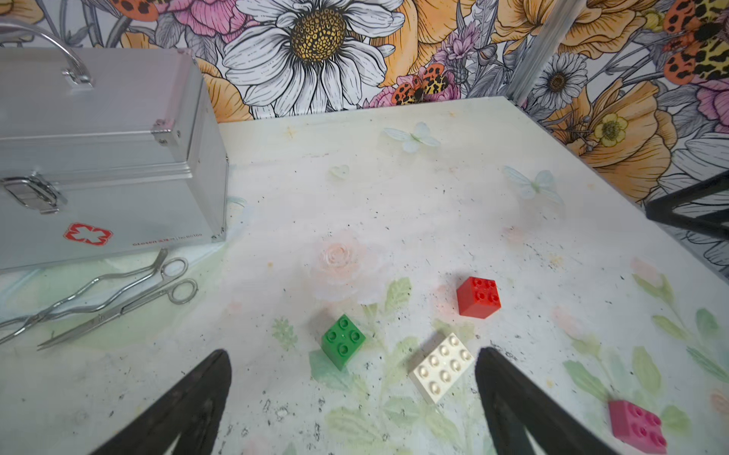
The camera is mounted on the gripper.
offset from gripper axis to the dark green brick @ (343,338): 13mm left; 121mm down
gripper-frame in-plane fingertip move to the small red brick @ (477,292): 139mm right; 115mm down
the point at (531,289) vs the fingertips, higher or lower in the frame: higher
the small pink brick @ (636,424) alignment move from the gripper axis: 276mm right; 194mm down
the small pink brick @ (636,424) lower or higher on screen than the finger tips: lower
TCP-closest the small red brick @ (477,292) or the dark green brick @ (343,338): the dark green brick
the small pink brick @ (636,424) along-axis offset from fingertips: 77mm
